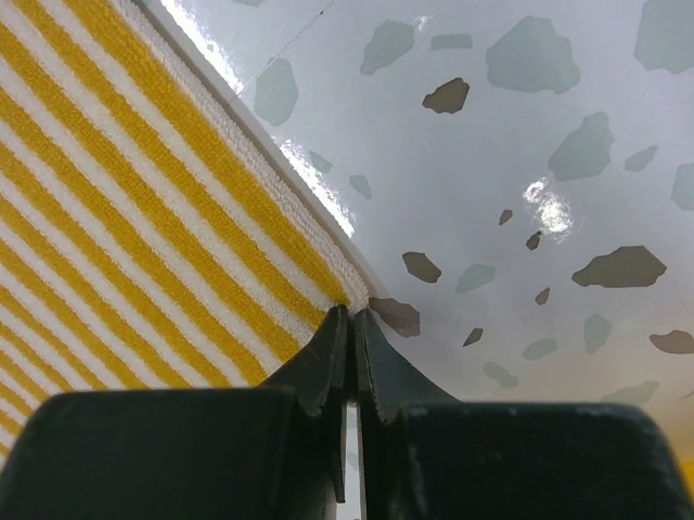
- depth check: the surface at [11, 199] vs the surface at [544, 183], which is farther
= surface at [11, 199]
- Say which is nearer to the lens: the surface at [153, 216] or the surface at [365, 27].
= surface at [365, 27]
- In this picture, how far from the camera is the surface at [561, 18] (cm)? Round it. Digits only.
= 10
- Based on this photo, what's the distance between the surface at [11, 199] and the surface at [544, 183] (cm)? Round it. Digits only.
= 18
